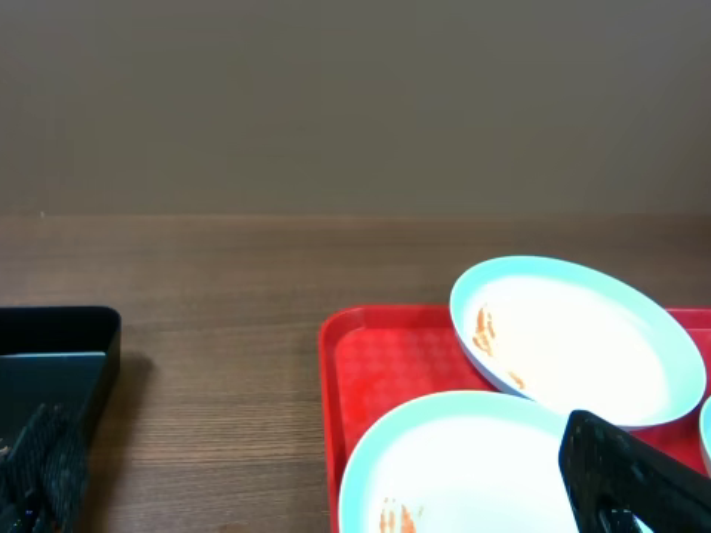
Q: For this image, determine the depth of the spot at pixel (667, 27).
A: ~57.1 centimeters.
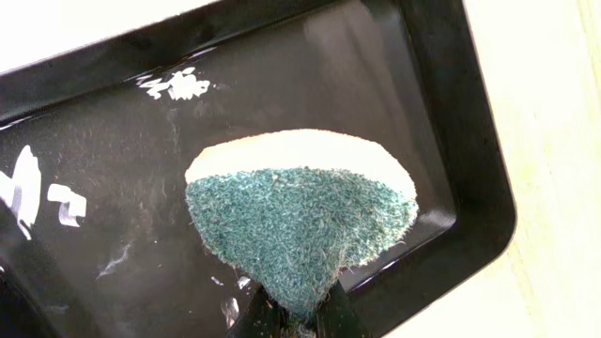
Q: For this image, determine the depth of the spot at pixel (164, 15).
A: ~15.7 centimeters.
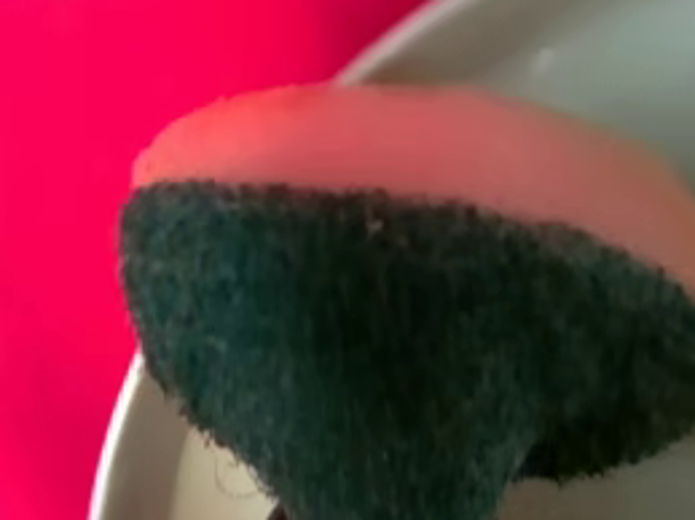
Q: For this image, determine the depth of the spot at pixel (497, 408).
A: ~7.3 centimeters.
